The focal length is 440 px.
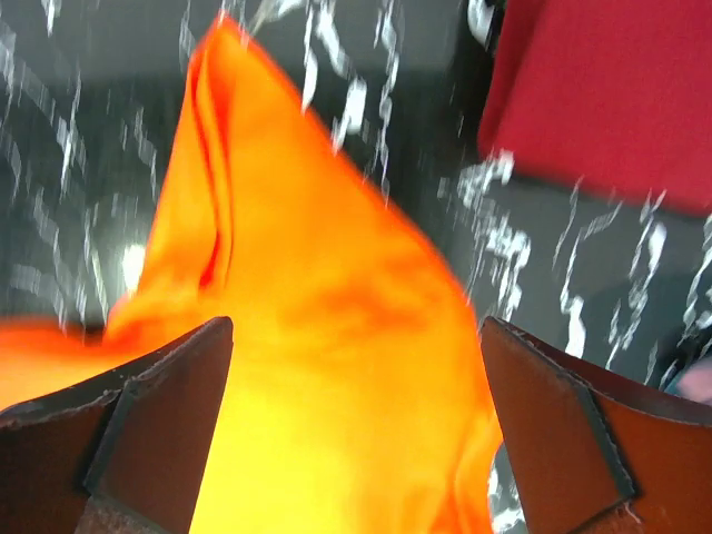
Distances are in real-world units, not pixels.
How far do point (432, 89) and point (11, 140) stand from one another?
23.1 cm

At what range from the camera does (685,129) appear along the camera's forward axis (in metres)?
0.203

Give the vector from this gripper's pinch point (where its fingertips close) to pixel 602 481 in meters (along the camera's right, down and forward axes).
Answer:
(0.044, 0.018, -0.073)

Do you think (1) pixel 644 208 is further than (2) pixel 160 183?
Yes

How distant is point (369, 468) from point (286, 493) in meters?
0.056

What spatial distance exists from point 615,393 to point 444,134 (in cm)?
20.5

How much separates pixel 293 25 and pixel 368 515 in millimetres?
302

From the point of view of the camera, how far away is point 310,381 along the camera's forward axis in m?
0.270

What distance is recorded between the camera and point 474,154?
264 millimetres

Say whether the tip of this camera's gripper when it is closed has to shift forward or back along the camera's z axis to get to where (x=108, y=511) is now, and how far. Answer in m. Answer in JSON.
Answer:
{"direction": "back", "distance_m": 0.072}

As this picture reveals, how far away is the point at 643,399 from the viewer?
0.078 meters

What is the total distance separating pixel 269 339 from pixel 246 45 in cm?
16.6

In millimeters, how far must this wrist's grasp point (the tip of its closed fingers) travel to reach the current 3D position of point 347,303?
119

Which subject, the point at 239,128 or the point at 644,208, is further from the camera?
the point at 644,208

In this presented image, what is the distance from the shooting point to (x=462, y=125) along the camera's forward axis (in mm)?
259

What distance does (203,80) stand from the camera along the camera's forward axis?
23.2 cm

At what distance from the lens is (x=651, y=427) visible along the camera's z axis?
0.208ft

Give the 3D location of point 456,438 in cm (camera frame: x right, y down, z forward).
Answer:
(6.4, 11.1, 28.9)

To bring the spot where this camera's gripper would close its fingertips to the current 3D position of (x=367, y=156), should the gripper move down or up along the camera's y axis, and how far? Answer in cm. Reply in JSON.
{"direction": "up", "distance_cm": 8.7}

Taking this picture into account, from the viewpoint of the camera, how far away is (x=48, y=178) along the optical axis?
0.235m

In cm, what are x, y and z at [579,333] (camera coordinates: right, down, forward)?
(15.3, 4.3, 30.4)

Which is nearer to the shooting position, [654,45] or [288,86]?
[654,45]

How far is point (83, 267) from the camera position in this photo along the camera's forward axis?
0.248m

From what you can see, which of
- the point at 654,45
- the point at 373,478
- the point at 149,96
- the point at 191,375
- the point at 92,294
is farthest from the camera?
the point at 373,478

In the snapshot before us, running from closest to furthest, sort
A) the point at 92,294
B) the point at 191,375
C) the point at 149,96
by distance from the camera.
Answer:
the point at 191,375, the point at 149,96, the point at 92,294

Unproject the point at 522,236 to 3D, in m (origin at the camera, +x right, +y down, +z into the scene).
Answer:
(0.105, -0.023, 0.281)

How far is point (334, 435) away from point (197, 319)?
112mm
